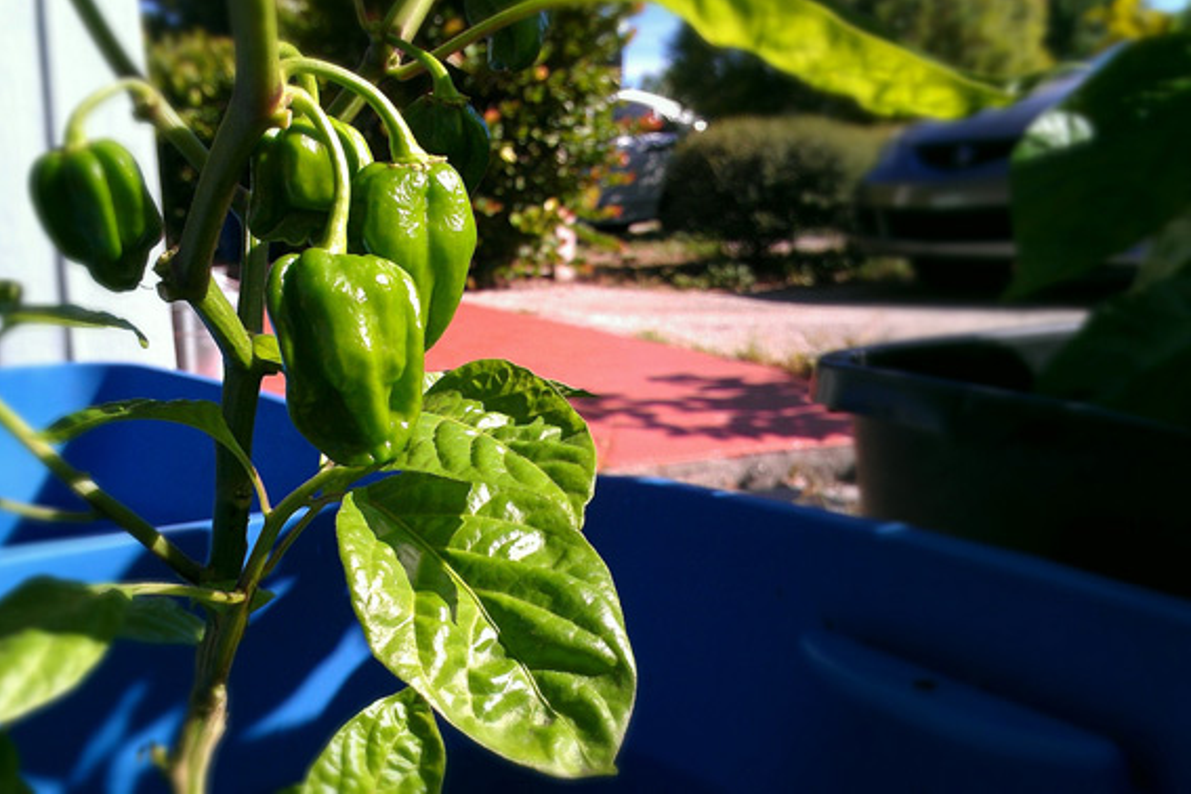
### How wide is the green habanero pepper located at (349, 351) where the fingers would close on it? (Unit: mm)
The green habanero pepper located at (349, 351) measures 27 millimetres across.

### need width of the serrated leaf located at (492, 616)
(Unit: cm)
The span of the serrated leaf located at (492, 616) from edge to edge is 5.0 centimetres.

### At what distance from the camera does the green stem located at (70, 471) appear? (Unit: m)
The green stem located at (70, 471) has a depth from the camera of 0.318 metres.

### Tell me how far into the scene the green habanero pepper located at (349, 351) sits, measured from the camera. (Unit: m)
The green habanero pepper located at (349, 351) appears at a camera distance of 0.286 metres.

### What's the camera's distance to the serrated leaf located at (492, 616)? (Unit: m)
The depth of the serrated leaf located at (492, 616) is 0.339 metres.

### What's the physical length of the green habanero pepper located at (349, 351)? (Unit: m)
At its longest, the green habanero pepper located at (349, 351) measures roughly 0.042 metres.

